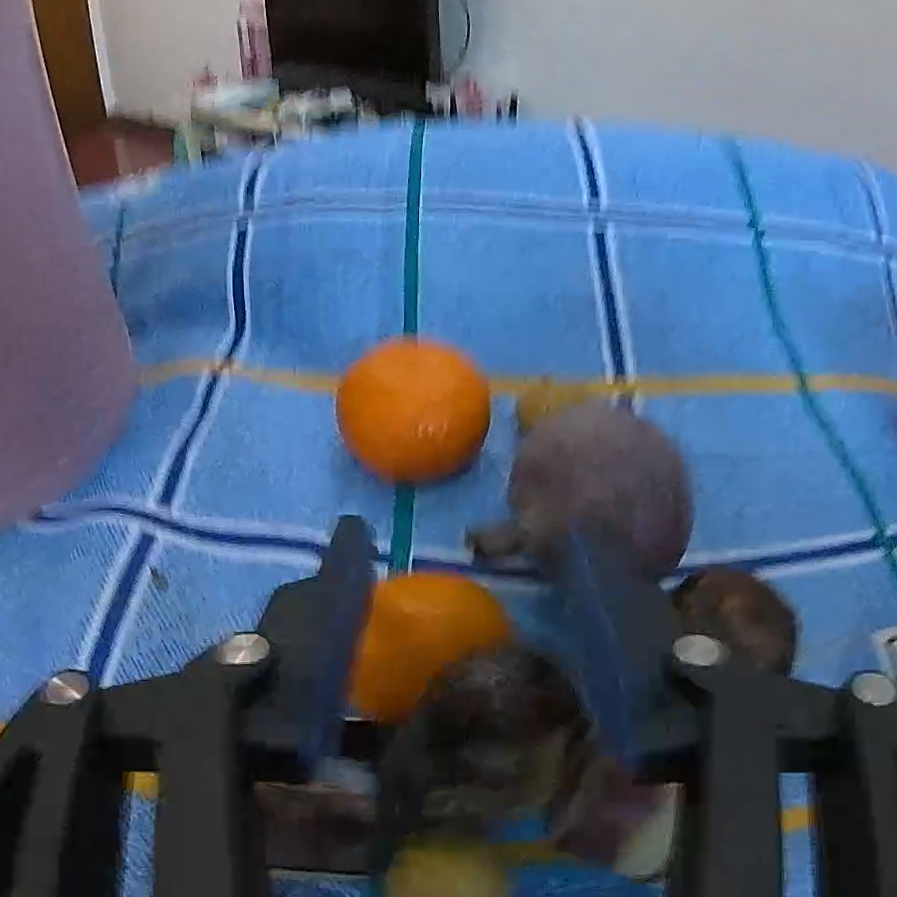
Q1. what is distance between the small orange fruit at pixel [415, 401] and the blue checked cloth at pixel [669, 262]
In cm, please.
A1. 13.4 cm.

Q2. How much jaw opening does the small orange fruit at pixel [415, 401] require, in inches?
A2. 1.8 in.

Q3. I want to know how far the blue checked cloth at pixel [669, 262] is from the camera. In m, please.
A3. 0.247 m.

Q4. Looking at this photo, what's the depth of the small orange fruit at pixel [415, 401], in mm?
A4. 178 mm.

